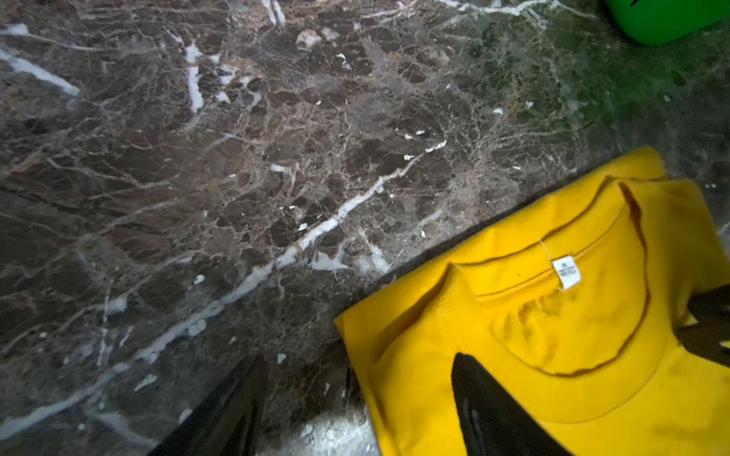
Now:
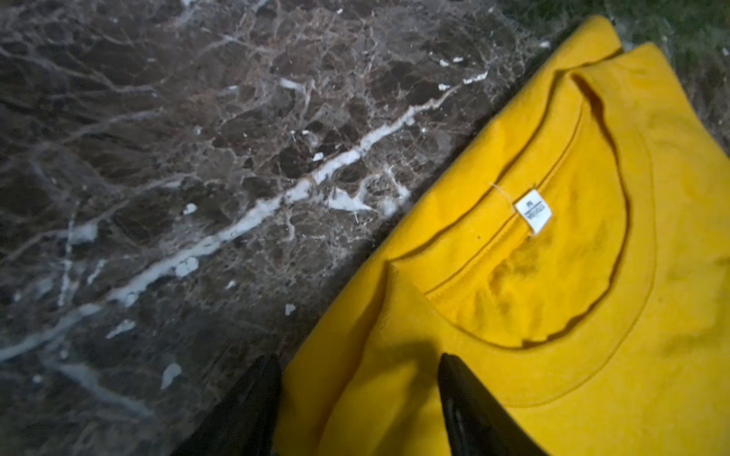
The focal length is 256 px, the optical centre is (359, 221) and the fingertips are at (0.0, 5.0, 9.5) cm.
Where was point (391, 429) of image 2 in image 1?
out of view
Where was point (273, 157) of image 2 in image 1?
[266, 231]
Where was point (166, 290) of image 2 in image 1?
[181, 348]
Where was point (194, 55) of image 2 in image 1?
[201, 152]
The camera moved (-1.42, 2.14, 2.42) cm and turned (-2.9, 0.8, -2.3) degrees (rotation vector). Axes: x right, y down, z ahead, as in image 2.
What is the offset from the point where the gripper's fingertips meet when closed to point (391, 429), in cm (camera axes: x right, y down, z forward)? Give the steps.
In image 1: out of view, so can't triangulate
Depth ≈ 8.7 cm
Right of the camera ≈ 1.1 cm
Down from the camera ≈ 6.6 cm
From the fingertips = (right, down, depth) - fingertips = (1.1, 6.6, 8.7) - (0.0, 5.0, 9.5) = (1.1, 1.6, -0.8) cm
Between the fingers? maybe
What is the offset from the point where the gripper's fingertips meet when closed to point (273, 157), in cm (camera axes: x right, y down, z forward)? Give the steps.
In image 1: (266, 231)
Lens distortion: small, but non-square pixels can throw off triangulation
Depth ≈ 10.9 cm
Right of the camera ≈ -3.6 cm
Down from the camera ≈ -2.5 cm
From the fingertips = (right, down, depth) - fingertips = (-3.6, -2.5, 10.9) - (0.0, 5.0, 9.5) = (-3.6, -7.5, 1.4) cm
Between the fingers? no
